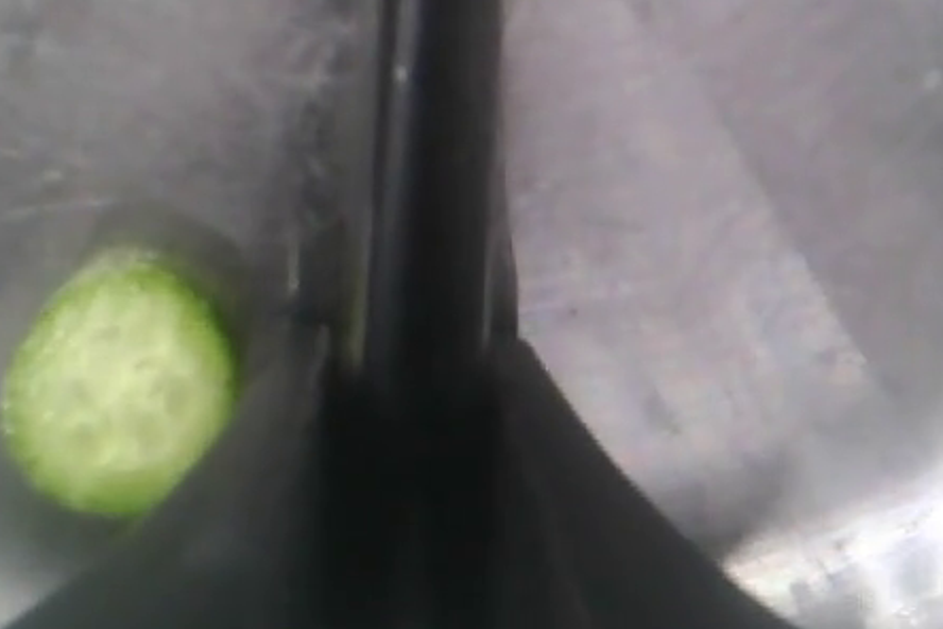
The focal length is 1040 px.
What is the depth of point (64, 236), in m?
0.11
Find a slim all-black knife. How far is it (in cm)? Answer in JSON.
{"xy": [425, 45], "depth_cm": 10.4}
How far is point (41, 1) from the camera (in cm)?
10.7
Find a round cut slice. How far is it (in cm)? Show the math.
Position in the image: (115, 385)
Edge pixels: (38, 491), (207, 273)
Apparent size = √((207 − 38)² + (491 − 273)²) = 276 px
Real size ≈ 2.9 cm
Depth = focal length × real size / apparent size = 1040 × 2.9 / 276 = 10.9 cm
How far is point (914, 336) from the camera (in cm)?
11.9
